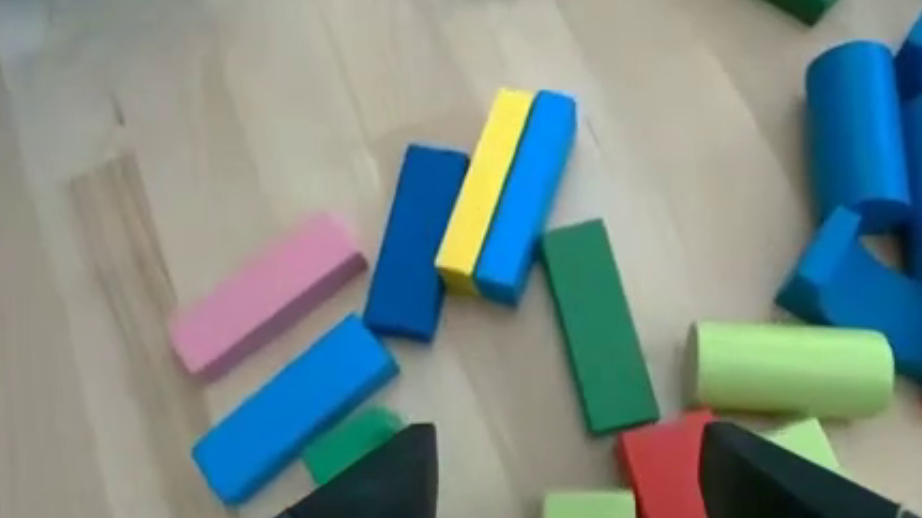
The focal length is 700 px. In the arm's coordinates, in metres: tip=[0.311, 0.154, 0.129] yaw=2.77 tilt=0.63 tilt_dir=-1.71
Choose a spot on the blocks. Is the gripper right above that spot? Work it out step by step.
Blocks: at (602, 334)
Where the gripper would land: (606, 487)
Error right in the image ≈ -0.001 m
Error up in the image ≈ 0.051 m
Image right, in the arm's axes = (cos(yaw), sin(yaw)) = (cos(2.77), sin(2.77)) = (-0.932, 0.363)
Image up, in the arm's axes = (-sin(yaw), cos(yaw)) = (-0.363, -0.932)
Move = error right * image right + error up * image up = -0.001 * (-0.932, 0.363) + 0.051 * (-0.363, -0.932) = (-0.018, -0.048) m
Goal = tip + move = (0.311, 0.154) + (-0.018, -0.048) = (0.293, 0.106) m
Distance to move = sqrt((-0.018)^2 + (-0.048)^2) = 0.051 m
Lined up (within 0.02 m)? 0.051 >= 0.02, so no
